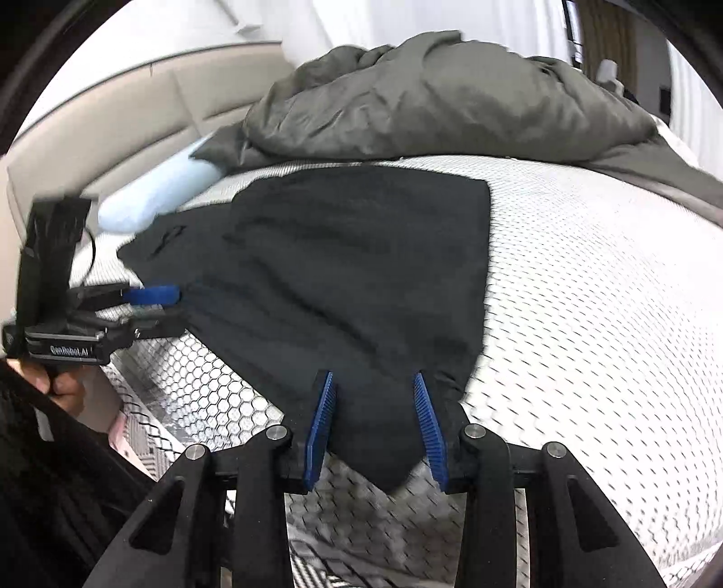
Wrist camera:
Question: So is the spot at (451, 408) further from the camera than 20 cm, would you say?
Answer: no

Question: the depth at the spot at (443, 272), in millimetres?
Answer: Roughly 174 mm from the viewpoint.

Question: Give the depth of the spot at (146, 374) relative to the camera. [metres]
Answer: It's roughly 0.168 m from the lens.

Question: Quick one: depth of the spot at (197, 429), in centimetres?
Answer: I'd estimate 13.2 cm.

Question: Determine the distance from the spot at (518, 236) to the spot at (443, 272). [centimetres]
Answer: About 11.0 cm apart.

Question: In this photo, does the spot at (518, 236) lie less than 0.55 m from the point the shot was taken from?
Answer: yes

